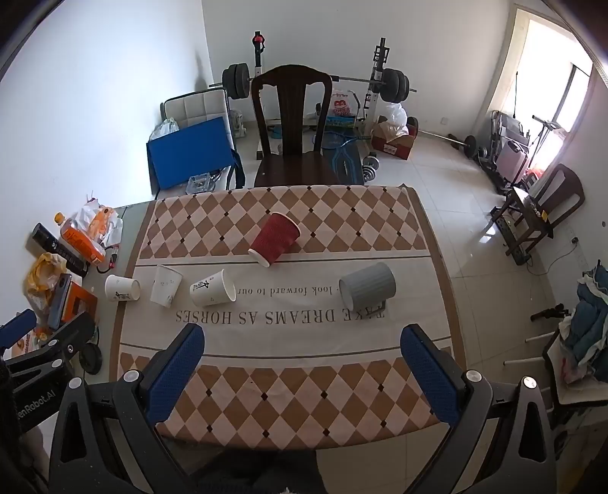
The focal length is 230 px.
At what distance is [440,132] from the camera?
2205 mm

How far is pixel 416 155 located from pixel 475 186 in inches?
28.32

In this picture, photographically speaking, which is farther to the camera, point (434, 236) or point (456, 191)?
point (456, 191)

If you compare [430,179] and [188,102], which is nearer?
[188,102]

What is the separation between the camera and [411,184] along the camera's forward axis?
1.790m

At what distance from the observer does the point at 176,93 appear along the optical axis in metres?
1.125

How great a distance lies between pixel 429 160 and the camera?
2007mm

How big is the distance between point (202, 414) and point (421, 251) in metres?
0.680

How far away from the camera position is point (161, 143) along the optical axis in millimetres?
973

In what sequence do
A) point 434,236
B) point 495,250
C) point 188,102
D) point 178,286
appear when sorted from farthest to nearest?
point 495,250 → point 188,102 → point 434,236 → point 178,286

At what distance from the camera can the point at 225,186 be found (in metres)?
1.145

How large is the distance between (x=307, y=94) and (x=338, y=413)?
2283 mm

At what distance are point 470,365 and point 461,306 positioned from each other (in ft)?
1.299

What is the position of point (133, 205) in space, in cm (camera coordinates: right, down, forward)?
(-61.4, -19.1, 67.9)

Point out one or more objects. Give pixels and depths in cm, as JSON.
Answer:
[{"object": "grey ribbed mug", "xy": [368, 285], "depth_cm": 45.7}, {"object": "red ribbed paper cup", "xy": [274, 238], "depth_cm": 52.6}]

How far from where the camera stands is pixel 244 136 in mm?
2106

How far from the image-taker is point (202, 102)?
1030mm

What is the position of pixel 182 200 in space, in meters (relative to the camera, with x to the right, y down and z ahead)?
(-0.390, -0.188, 0.679)
